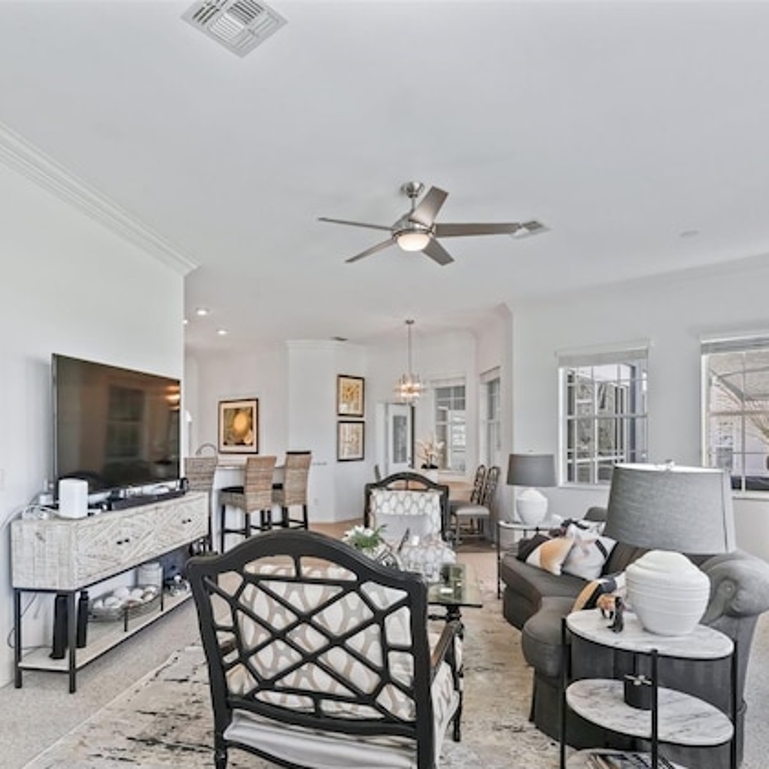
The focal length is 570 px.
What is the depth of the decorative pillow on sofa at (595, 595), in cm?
255.3
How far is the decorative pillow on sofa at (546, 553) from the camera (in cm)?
368.7
